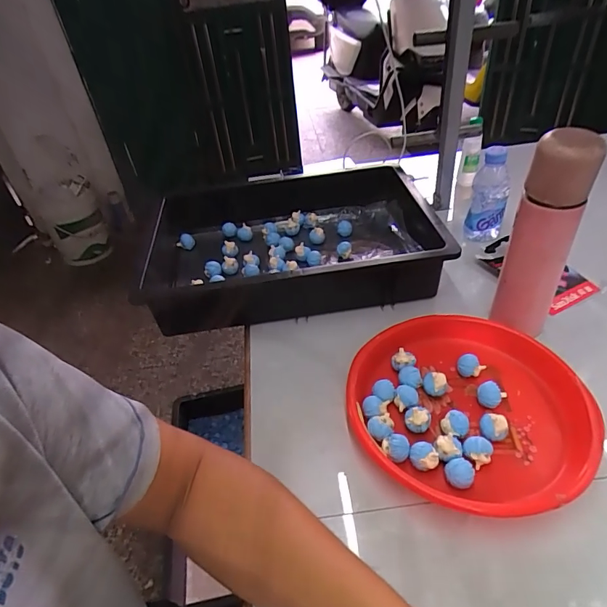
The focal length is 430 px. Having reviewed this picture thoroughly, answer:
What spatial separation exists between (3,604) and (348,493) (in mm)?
288

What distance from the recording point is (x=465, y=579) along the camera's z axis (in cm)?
36.8

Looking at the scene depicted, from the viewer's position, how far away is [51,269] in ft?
6.61

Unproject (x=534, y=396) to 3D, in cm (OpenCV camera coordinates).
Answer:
(26.5, 10.7, 48.8)

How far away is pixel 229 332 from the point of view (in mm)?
1645

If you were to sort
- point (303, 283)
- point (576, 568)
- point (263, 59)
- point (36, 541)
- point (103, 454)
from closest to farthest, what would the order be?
1. point (36, 541)
2. point (103, 454)
3. point (576, 568)
4. point (303, 283)
5. point (263, 59)

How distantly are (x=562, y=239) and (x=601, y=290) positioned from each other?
0.679ft

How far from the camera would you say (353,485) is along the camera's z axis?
1.432 feet

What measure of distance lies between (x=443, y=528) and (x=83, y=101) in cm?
205.8

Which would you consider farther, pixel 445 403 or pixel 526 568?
pixel 445 403

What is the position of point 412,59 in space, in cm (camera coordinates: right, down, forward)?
(55.8, -125.6, 219.2)

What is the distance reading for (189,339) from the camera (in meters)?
1.63

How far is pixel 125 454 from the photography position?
12.82 inches

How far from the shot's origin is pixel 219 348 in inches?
63.10

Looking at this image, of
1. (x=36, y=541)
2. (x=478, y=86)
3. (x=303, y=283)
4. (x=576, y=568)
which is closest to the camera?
(x=36, y=541)

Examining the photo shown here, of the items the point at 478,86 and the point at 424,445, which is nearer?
the point at 424,445

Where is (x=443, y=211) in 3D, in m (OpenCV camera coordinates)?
(0.271, -0.178, 0.827)

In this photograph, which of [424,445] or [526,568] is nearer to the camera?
[526,568]

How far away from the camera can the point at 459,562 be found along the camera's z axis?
1.240ft

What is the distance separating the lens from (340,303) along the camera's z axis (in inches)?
24.31

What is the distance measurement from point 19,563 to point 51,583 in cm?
3.4

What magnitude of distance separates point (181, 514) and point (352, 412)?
20.0cm

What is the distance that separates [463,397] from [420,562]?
0.625ft
